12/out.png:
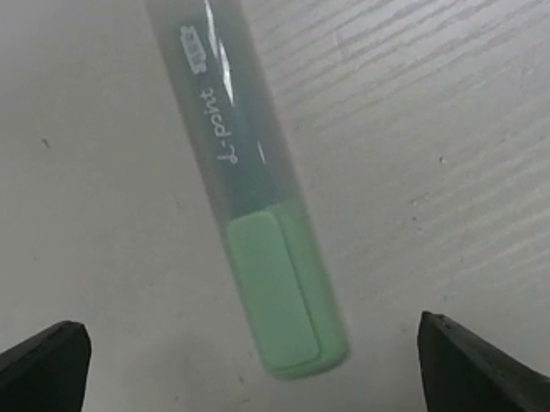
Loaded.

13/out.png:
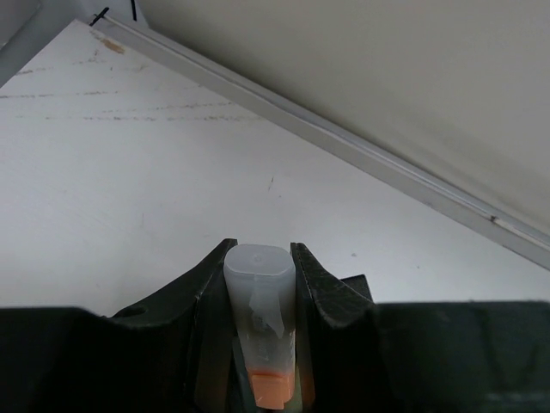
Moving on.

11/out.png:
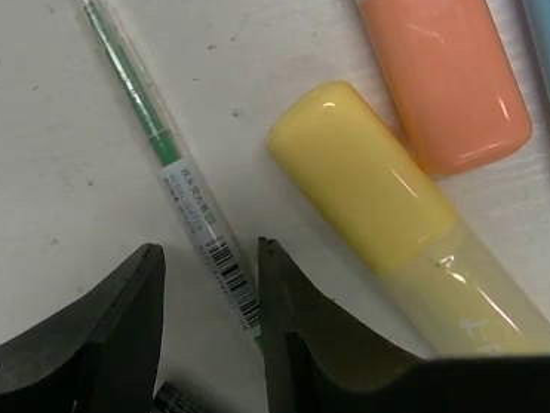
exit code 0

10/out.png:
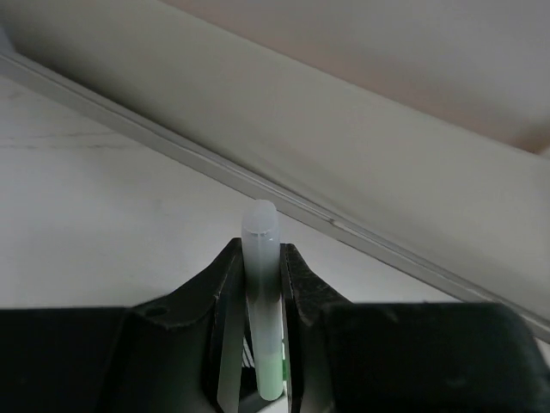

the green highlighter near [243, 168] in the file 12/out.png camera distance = 6.8 inches.
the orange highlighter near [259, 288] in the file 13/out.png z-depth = 4.4 inches.
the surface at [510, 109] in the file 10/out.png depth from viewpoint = 12.3 inches.
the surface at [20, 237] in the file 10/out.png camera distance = 13.1 inches.
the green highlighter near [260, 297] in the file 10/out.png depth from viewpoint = 4.8 inches.
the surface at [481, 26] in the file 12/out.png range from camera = 6.6 inches.
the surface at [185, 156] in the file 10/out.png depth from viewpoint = 18.0 inches.
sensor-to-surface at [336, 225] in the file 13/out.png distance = 13.8 inches.
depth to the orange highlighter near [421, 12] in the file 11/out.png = 4.6 inches.
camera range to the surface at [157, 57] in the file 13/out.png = 15.4 inches.
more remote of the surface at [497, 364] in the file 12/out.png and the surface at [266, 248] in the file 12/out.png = The surface at [266, 248] in the file 12/out.png.
